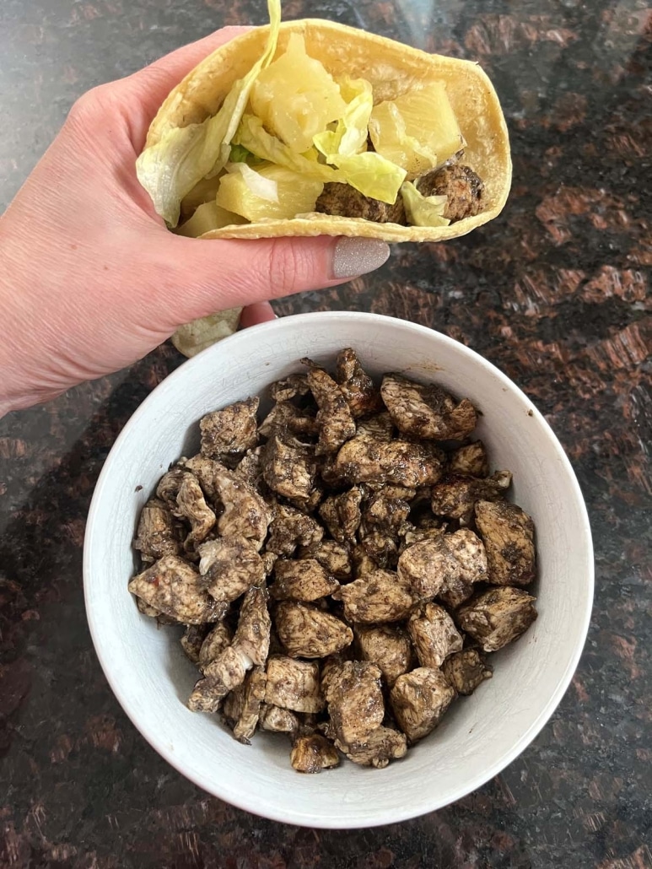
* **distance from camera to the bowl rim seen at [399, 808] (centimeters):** 26.8
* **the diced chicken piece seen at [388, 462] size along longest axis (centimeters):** 3.4
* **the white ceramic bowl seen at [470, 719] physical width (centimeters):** 15.7
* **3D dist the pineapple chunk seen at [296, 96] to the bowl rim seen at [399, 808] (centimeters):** 20.9
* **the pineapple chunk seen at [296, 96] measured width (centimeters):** 2.7
